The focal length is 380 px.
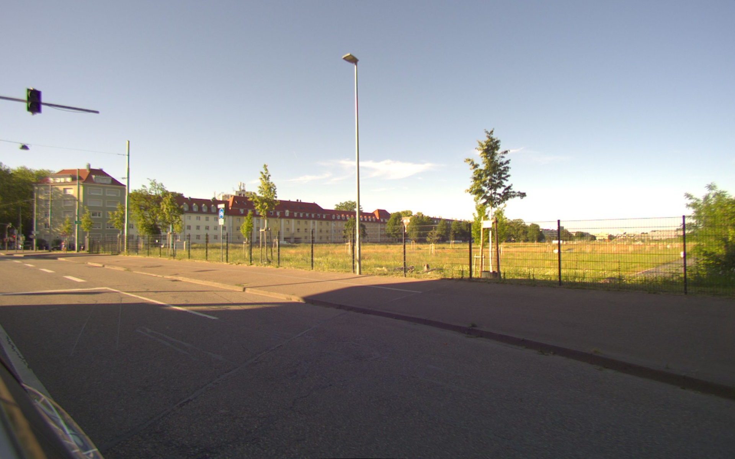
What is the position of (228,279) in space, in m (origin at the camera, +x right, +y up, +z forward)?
(-5.21, -1.95, 14.92)

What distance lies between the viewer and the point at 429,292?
1065 centimetres

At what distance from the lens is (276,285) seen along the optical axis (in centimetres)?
1276

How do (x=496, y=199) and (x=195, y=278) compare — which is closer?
(x=496, y=199)

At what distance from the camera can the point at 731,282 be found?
10180 mm

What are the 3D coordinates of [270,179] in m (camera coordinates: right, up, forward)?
(-5.39, 2.79, 22.49)

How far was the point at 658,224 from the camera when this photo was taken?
28.1 ft

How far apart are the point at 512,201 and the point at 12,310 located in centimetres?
1310

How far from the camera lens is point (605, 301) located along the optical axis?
325 inches

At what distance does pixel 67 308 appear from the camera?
8388 millimetres

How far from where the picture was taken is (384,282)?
1287 centimetres

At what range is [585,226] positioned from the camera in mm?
9530

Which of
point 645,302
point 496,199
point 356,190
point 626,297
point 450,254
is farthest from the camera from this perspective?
point 450,254

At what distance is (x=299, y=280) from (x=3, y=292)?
337 inches

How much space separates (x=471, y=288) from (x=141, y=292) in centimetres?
994

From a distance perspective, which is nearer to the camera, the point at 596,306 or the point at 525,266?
the point at 596,306

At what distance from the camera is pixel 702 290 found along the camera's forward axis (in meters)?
9.74

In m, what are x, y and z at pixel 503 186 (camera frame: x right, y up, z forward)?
(4.76, 1.35, 12.82)

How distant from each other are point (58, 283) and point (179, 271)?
228 inches

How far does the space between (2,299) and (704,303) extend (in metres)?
16.0

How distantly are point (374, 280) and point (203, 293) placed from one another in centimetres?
552

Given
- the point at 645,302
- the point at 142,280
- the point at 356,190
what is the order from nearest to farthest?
1. the point at 645,302
2. the point at 356,190
3. the point at 142,280

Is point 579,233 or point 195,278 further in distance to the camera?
point 195,278
